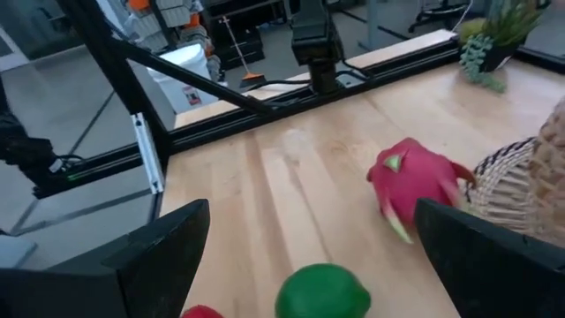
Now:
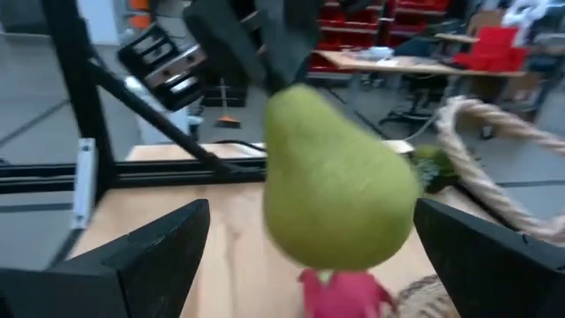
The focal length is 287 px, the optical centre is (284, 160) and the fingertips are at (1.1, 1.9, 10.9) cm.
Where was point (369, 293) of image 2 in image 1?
[443, 169]
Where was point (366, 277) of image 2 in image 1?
[436, 157]
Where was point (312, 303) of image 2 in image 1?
[385, 194]
